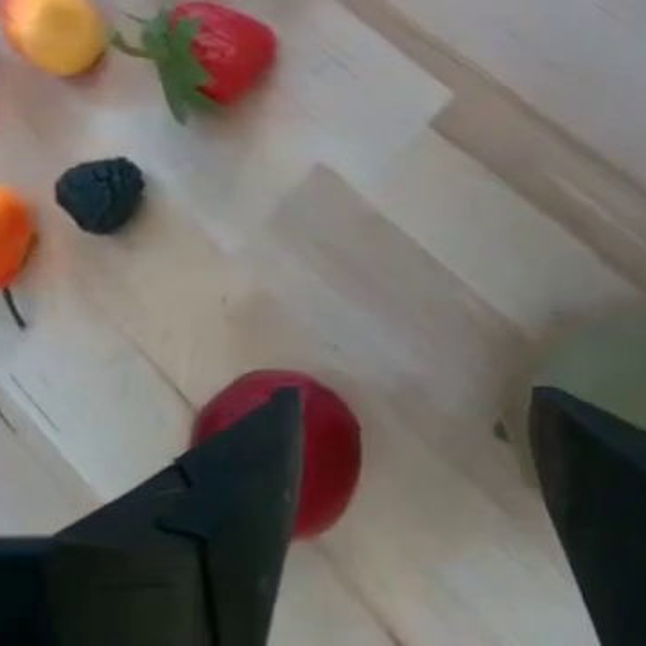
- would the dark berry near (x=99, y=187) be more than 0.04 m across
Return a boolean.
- False
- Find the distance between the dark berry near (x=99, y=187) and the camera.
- 7.3 in
